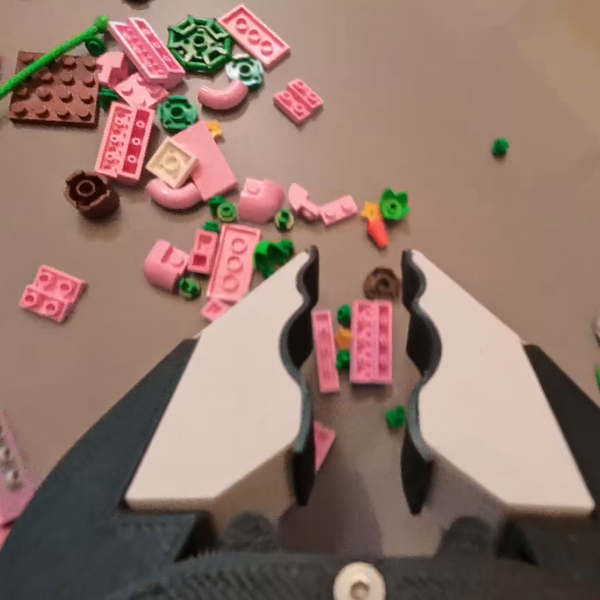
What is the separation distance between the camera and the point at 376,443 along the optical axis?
0.170 m

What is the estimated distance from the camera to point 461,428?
7.1 cm

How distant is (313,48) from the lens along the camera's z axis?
209 millimetres

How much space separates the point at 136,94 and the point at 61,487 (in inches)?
6.86

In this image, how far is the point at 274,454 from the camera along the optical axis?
71 mm

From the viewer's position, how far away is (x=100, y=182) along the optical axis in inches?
7.17

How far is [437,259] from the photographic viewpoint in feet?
0.612

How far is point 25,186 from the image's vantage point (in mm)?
191

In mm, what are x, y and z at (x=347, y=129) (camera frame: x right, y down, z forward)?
(24, -79, 200)

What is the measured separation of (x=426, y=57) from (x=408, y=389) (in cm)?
16.5

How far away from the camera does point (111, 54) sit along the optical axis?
0.642 ft

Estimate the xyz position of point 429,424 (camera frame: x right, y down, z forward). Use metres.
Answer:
(0.023, 0.022, 0.073)

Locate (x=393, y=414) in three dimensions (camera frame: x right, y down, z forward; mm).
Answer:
(38, 45, 167)

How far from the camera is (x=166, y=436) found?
0.252 ft
